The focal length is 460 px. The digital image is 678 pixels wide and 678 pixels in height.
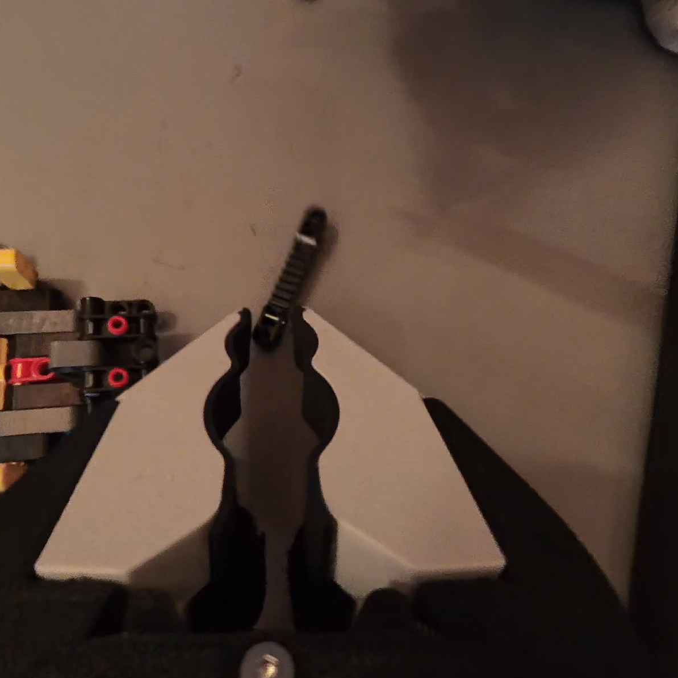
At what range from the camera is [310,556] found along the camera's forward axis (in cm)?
14.4

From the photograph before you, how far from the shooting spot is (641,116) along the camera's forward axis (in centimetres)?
22.6

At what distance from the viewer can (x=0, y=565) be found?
5.7cm

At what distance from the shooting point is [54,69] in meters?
0.176

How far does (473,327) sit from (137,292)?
0.125 meters

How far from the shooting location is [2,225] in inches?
6.06

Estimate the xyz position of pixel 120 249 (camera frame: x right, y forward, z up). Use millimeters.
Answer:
(-82, 160, 33)

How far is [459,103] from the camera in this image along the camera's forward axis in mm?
209

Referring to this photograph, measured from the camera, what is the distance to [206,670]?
0.047 m

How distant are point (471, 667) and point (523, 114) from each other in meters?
0.219

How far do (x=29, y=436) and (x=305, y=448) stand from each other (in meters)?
0.088

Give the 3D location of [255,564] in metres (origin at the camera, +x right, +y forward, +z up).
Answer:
(-0.027, 0.139, -0.071)

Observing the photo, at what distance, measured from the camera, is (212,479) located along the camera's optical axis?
7.4 centimetres

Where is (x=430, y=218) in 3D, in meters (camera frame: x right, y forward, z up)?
(0.034, 0.190, 0.047)

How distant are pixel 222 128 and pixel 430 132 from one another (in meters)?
0.087

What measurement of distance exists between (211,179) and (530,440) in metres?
0.153

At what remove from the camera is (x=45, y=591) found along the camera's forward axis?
0.181ft
